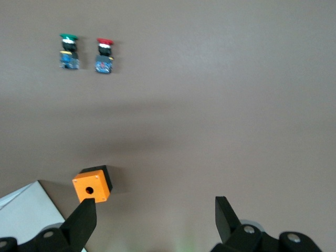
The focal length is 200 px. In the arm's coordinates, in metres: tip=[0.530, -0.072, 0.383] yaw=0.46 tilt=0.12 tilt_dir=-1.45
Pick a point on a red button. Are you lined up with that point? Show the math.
Red button: at (103, 55)
Spot straight below the gripper: (169, 115)
Error right in the picture ≈ -0.158 m
Error up in the picture ≈ 0.153 m
Picture right, in the arm's axes = (cos(yaw), sin(yaw)) = (cos(0.46), sin(0.46)) = (0.896, 0.444)
Picture up, in the arm's axes = (-sin(yaw), cos(yaw)) = (-0.444, 0.896)
Move = error right × picture right + error up × picture up = -0.158 × (0.896, 0.444) + 0.153 × (-0.444, 0.896) = (-0.210, 0.067) m
Target = tip + move = (0.530, -0.072) + (-0.210, 0.067) = (0.320, -0.005) m
Length of the move = √((-0.210)² + 0.067²) = 0.220 m
Lined up (within 0.02 m)? 0.220 ≥ 0.02, so no
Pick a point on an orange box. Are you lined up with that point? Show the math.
Orange box: at (93, 185)
Spot straight below the gripper: (169, 115)
Error right in the picture ≈ -0.198 m
Error up in the picture ≈ -0.172 m
Picture right, in the arm's axes = (cos(yaw), sin(yaw)) = (cos(0.46), sin(0.46)) = (0.896, 0.444)
Picture up, in the arm's axes = (-sin(yaw), cos(yaw)) = (-0.444, 0.896)
Move = error right × picture right + error up × picture up = -0.198 × (0.896, 0.444) + (-0.172) × (-0.444, 0.896) = (-0.101, -0.242) m
Target = tip + move = (0.530, -0.072) + (-0.101, -0.242) = (0.429, -0.314) m
Length of the move = √((-0.101)² + (-0.242)²) = 0.262 m
Lined up (within 0.02 m)? 0.262 ≥ 0.02, so no
